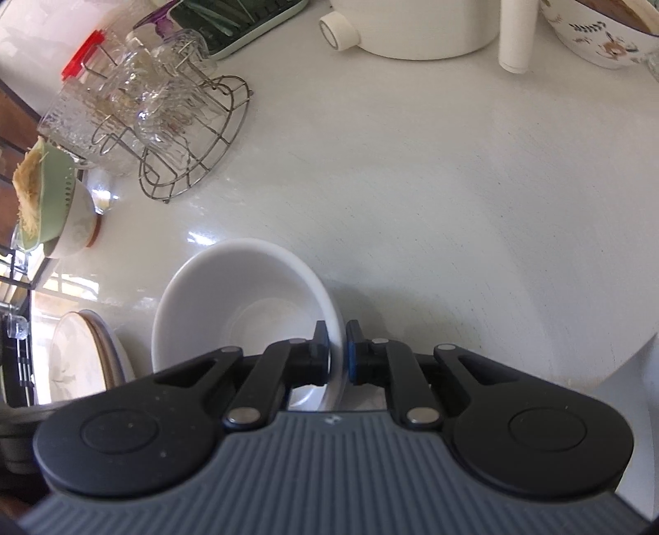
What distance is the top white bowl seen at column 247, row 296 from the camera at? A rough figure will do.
17 cm

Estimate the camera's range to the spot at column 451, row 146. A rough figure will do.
19 cm

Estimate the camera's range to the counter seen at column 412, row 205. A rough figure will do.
19 cm

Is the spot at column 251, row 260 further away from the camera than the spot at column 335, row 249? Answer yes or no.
No

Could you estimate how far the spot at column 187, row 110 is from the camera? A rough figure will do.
21 cm

